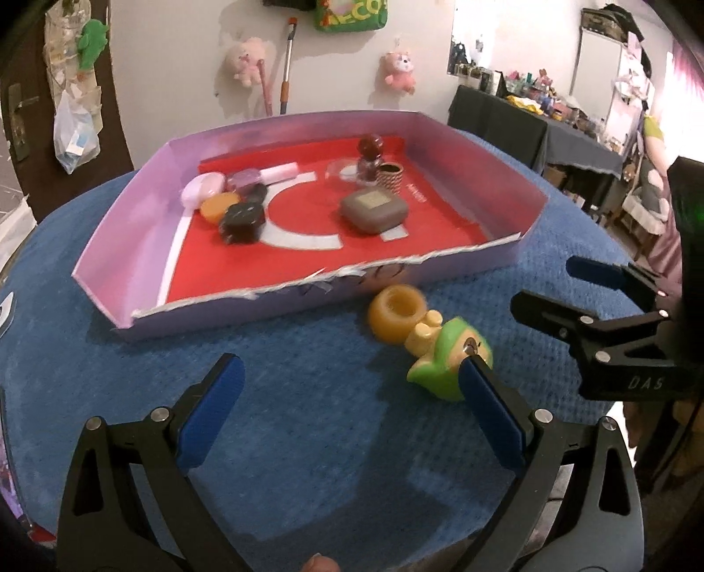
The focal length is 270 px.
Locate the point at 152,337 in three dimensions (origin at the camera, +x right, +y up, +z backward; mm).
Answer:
(-130, -37, -142)

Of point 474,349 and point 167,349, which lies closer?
point 474,349

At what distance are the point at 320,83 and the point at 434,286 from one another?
1.303m

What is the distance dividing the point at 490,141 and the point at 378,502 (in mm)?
1496

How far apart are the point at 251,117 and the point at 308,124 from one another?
1110 mm

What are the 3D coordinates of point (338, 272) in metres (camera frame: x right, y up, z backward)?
(-0.005, 0.005, -0.134)

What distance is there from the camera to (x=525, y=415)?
0.063 m

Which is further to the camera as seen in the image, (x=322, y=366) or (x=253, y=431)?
(x=322, y=366)

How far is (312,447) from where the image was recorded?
112 mm

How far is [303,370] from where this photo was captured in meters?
0.141

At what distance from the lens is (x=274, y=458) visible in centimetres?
10.7

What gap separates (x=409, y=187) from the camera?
10.76 inches

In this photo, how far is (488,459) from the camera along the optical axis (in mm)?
105

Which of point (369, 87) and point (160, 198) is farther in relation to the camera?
point (369, 87)

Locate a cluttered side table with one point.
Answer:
[567, 118]

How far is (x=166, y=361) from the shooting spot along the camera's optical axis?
0.136 metres

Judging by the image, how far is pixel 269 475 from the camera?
0.101 meters

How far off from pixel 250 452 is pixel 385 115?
0.349 m
